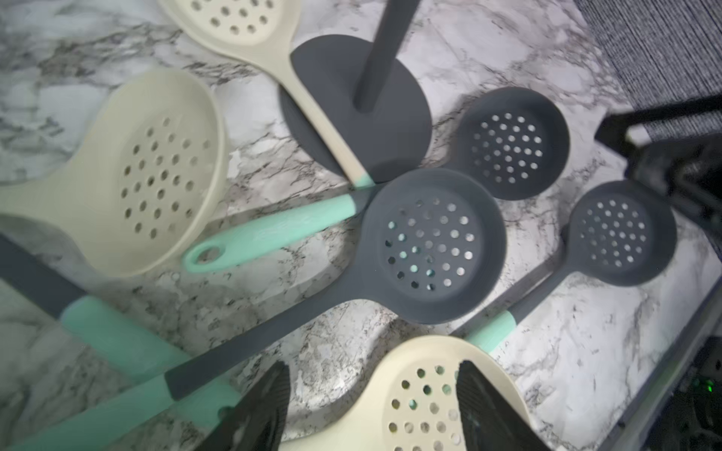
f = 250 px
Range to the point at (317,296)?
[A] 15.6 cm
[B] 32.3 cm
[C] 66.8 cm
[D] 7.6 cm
A
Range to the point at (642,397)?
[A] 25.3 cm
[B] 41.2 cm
A
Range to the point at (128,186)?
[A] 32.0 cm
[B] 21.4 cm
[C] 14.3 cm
C
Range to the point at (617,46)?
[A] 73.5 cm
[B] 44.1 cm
B
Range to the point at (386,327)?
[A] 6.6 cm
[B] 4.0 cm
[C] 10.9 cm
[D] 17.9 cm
D
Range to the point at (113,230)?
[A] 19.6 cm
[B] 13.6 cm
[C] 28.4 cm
B
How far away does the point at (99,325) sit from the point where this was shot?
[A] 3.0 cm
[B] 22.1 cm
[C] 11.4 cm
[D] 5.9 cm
C
